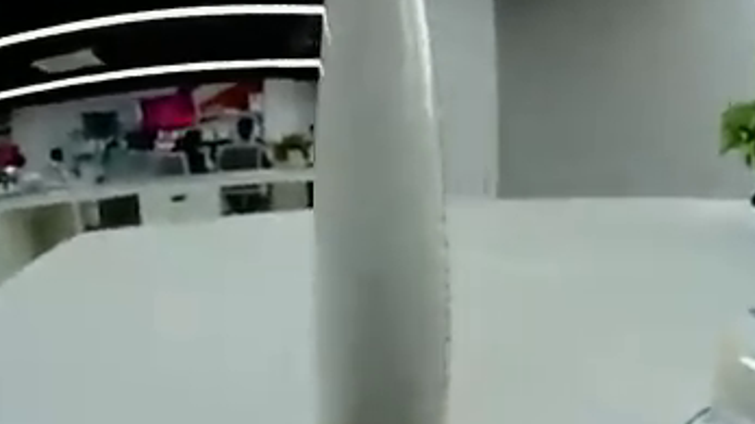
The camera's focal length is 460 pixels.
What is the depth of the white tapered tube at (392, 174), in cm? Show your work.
Real span ≈ 2.4 cm
Edge pixels: (315, 176), (439, 173)
Span in the image = √((439 − 315)² + (176 − 173)²) = 124 px
Distance = focal length × real span / span in the image = 460 × 2.4 / 124 = 8.9 cm
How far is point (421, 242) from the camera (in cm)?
8.5
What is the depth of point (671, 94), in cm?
223.1
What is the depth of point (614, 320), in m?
0.316
